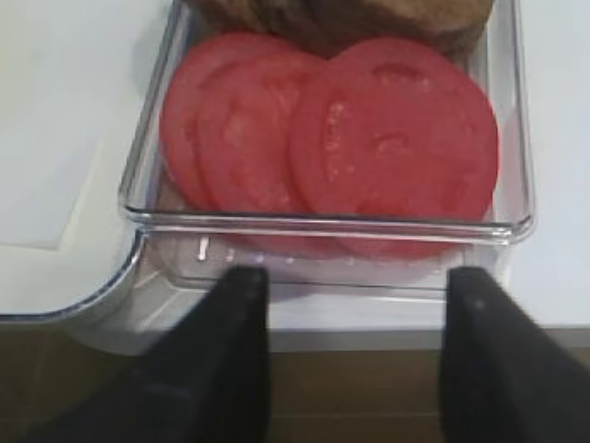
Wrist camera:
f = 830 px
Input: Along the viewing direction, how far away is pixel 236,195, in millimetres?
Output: Approx. 289 mm
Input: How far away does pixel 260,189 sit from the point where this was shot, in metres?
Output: Approx. 0.289 m
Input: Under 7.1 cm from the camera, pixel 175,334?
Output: No
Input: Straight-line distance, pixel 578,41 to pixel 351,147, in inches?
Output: Approx. 5.5 in
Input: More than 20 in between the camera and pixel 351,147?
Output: No
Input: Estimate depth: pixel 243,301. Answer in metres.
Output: Approx. 0.105 m
